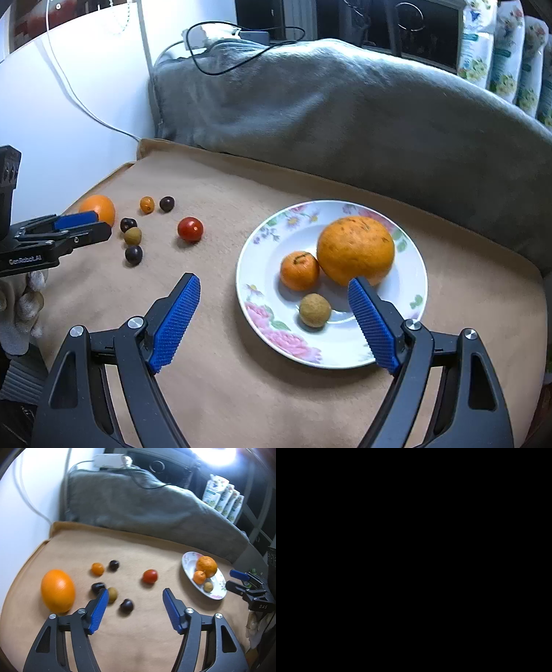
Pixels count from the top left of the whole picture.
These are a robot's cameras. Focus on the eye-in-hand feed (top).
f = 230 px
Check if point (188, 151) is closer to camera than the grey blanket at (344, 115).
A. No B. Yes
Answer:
A
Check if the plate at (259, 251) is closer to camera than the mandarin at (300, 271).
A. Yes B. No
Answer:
B
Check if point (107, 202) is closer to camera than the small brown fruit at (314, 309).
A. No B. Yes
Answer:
A
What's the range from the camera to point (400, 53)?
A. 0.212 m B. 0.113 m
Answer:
A
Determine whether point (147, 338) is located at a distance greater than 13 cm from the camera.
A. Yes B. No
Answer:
B
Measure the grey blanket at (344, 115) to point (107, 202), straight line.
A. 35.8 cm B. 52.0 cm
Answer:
A
